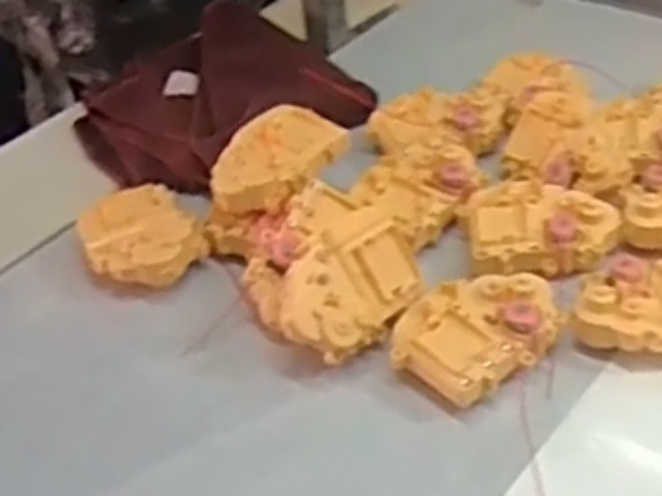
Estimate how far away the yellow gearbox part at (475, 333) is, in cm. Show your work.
Edges: (409, 376), (547, 281)
Physical size ~ 9.8 cm
Apparent size = sqrt((547 - 409)**2 + (376 - 281)**2) = 168 px
Focal length ~ 1060 px
Distance = focal length * physical size / apparent size = 1060 * 9.8 / 168 = 61.8 cm
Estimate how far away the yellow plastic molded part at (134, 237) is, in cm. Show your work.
Edges: (78, 239), (207, 239)
Physical size ~ 8.8 cm
Apparent size = 207 - 78 = 129 px
Distance = focal length * physical size / apparent size = 1060 * 8.8 / 129 = 72.3 cm
